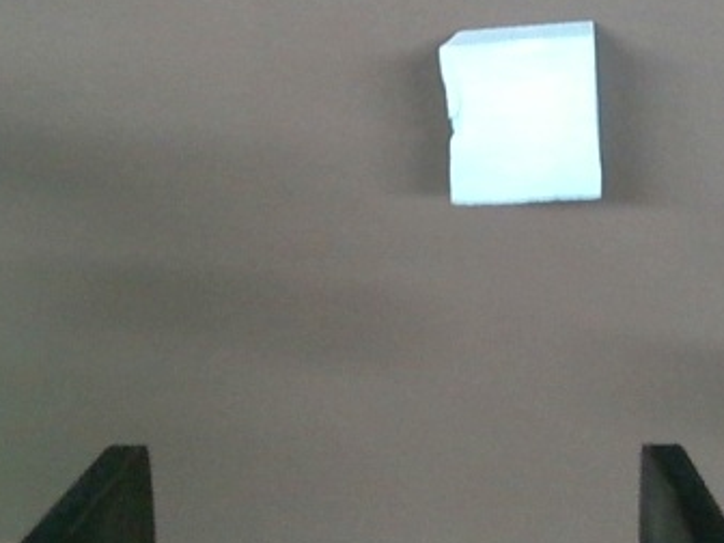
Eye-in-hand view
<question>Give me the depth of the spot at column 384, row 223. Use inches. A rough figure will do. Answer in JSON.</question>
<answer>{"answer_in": 16}</answer>
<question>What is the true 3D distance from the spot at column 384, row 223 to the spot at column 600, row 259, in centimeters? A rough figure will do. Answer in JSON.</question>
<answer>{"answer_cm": 10}</answer>
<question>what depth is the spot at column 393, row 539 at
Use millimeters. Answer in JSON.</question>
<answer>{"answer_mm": 468}</answer>
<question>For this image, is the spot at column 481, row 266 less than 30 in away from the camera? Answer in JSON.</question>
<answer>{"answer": true}</answer>
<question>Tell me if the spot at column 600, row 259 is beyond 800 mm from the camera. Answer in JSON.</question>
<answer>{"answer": false}</answer>
